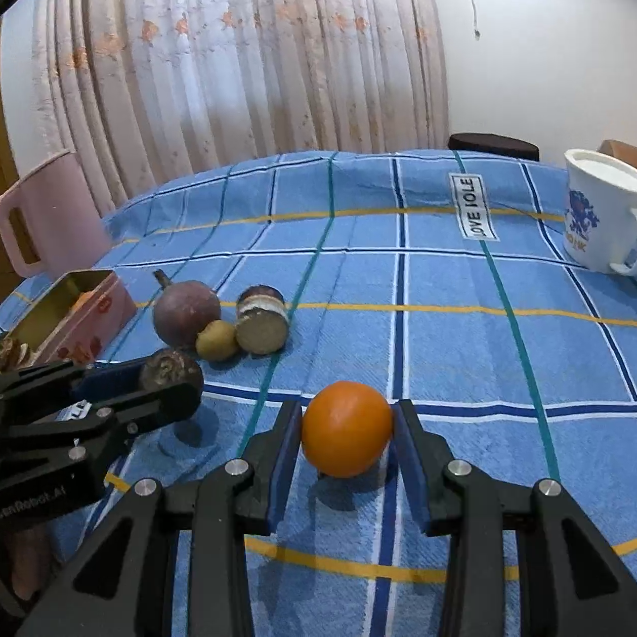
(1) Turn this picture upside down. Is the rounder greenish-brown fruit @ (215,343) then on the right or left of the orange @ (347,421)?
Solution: Right.
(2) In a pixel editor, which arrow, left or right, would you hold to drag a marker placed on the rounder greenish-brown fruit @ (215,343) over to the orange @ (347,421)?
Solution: Right.
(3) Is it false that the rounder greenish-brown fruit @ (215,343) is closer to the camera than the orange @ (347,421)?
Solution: Yes.
